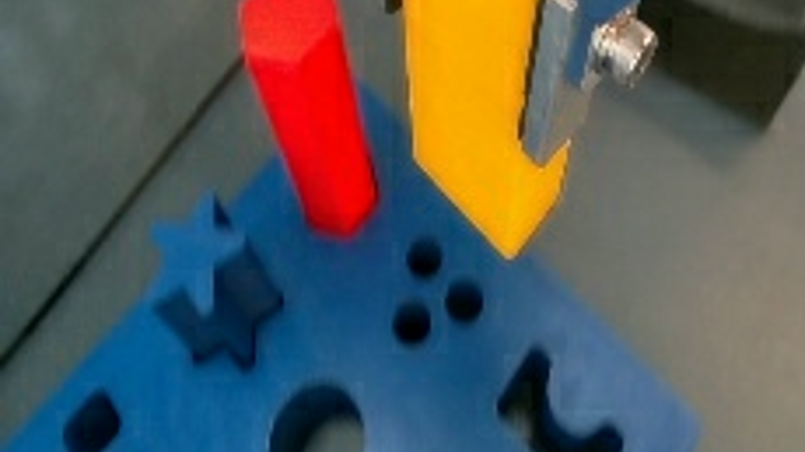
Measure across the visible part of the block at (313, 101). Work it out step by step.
True size ≈ 3.5 cm
Edges: (267, 111), (353, 93)
Apparent size = √((353 − 267)² + (111 − 93)²) = 88 px
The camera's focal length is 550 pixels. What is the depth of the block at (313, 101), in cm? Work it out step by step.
Depth = focal length × true size / apparent size = 550 × 3.5 / 88 = 21.9 cm
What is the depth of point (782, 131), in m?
0.356
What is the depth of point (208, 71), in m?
0.380
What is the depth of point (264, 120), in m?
0.379
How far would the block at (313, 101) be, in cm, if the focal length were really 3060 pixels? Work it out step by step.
Depth = focal length × true size / apparent size = 3060 × 3.5 / 88 = 121.7 cm
